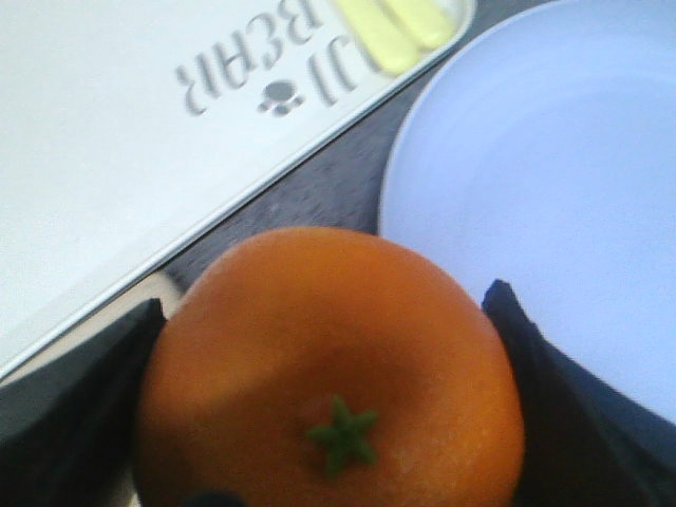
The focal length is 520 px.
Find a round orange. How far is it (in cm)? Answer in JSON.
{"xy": [306, 316], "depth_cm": 8.3}
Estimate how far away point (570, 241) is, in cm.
22.1
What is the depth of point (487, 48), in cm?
23.0
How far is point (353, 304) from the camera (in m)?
0.085
